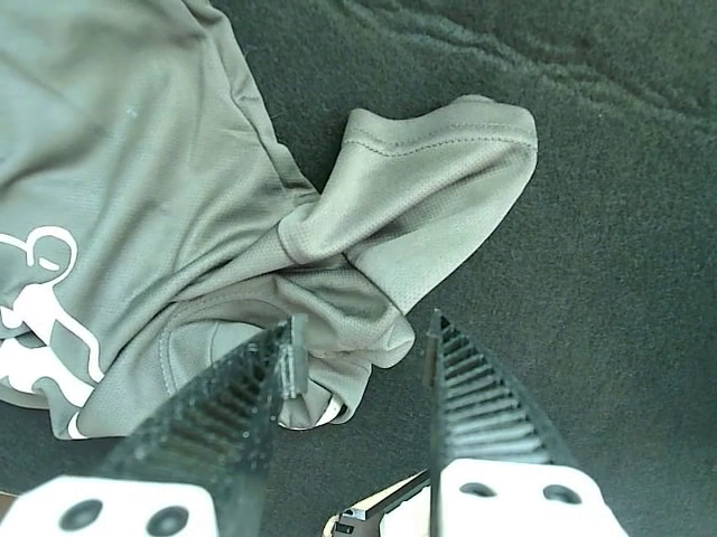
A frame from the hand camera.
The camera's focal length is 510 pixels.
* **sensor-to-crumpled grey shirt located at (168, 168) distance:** 0.212 meters
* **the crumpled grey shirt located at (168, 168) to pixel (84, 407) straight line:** 0.108 meters
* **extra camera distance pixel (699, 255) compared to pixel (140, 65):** 0.052 meters
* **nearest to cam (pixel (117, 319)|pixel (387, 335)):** Pixel (387, 335)
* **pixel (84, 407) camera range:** 0.218 meters
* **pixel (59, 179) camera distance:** 0.211 meters
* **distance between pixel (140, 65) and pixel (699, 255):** 0.272 meters
